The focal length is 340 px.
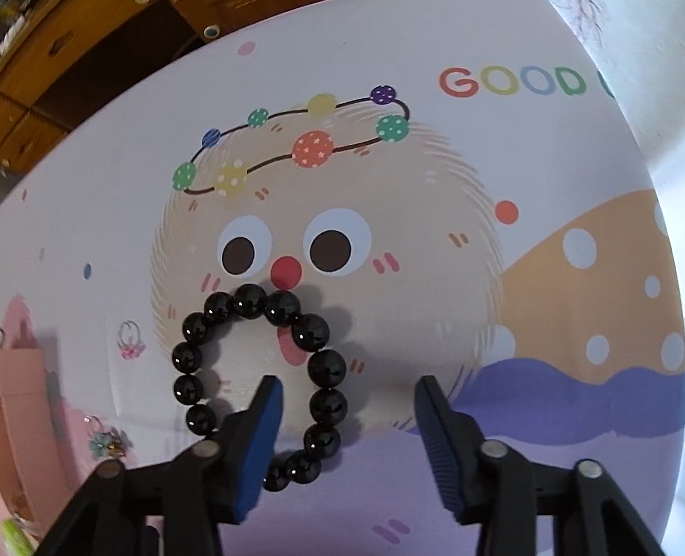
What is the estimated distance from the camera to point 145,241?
170 mm

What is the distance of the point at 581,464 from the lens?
59 millimetres

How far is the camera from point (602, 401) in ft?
0.349

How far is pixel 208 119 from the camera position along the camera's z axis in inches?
6.76

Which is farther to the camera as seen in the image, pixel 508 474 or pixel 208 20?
pixel 208 20

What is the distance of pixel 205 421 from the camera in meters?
0.135

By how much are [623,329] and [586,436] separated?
4.9 centimetres

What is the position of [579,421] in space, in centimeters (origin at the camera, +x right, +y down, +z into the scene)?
(10.0, 5.9, 10.8)

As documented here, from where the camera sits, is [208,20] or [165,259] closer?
[165,259]

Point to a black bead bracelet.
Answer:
(328, 365)

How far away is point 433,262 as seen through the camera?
13.2 cm

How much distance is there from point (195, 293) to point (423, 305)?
0.351ft

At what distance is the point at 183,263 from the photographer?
0.161 metres

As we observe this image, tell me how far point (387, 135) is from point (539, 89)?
8.4 cm

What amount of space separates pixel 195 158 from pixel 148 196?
1.49 inches

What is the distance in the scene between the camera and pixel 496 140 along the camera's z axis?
0.132 metres

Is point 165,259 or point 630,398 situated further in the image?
point 165,259

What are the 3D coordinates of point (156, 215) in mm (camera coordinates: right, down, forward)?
(-106, -37, 171)
